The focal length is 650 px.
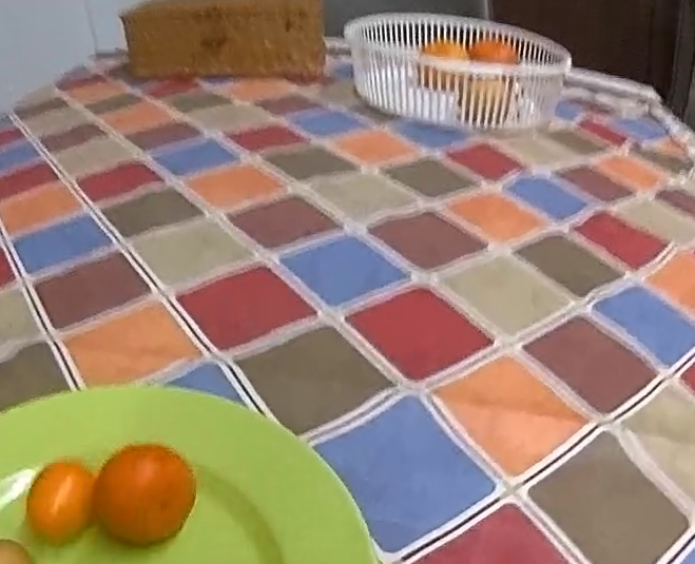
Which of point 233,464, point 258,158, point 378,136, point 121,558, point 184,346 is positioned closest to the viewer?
point 121,558

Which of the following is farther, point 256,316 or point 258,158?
point 258,158

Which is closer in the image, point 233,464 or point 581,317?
point 233,464

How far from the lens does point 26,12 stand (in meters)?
1.462

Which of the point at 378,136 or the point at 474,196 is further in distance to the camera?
the point at 378,136

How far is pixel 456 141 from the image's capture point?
641 millimetres

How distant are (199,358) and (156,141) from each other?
34.9cm

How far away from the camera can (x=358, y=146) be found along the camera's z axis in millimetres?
618

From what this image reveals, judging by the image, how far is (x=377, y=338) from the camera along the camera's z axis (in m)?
0.371

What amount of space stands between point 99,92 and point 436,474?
701mm

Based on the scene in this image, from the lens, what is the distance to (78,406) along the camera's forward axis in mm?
286

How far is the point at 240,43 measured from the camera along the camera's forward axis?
2.583 feet

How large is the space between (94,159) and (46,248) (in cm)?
17.0

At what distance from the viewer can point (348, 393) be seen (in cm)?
33.2

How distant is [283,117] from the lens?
67.8 cm

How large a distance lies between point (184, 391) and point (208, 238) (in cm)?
18.5

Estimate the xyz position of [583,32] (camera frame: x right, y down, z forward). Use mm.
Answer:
(858, -893, 2075)

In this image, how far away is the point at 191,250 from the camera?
44.7 centimetres

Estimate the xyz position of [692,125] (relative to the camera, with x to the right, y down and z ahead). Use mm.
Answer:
(1146, -551, 1888)

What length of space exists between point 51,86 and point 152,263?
563 millimetres

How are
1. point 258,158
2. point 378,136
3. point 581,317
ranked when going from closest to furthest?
1. point 581,317
2. point 258,158
3. point 378,136

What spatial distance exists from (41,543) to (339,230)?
1.006 ft

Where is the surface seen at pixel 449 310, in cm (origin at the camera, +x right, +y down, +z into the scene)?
(6.3, 1.6, 39.9)
